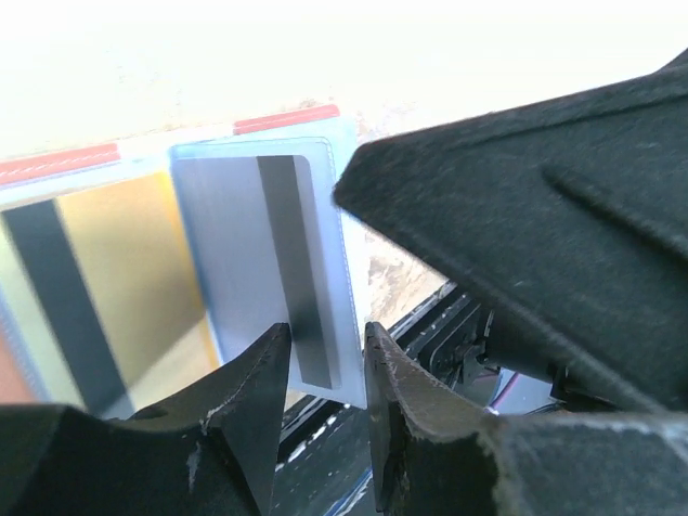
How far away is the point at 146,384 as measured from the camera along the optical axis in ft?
0.479

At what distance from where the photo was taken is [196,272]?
0.503ft

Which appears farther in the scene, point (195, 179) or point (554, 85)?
point (554, 85)

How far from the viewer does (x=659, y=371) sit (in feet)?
0.214

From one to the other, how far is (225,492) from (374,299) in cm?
18.9

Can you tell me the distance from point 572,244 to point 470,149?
0.022m

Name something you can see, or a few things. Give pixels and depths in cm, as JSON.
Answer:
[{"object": "gold-yellow credit card", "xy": [128, 268], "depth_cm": 13.5}, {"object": "white-grey credit card", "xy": [231, 247], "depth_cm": 14.0}]

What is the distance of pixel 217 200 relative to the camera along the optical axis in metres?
0.136

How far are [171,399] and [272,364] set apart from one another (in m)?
0.033

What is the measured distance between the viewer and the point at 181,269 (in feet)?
0.489

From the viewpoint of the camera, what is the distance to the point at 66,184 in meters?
0.123

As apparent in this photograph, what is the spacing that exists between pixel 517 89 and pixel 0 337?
1.225 feet

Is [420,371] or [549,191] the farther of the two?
[420,371]

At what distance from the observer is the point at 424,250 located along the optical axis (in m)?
0.072

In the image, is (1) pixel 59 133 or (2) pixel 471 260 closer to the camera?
(2) pixel 471 260

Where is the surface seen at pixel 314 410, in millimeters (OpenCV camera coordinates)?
(-16, 84, 232)

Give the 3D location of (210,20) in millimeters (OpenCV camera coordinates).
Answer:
(-47, -83, 147)

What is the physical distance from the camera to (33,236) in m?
0.113
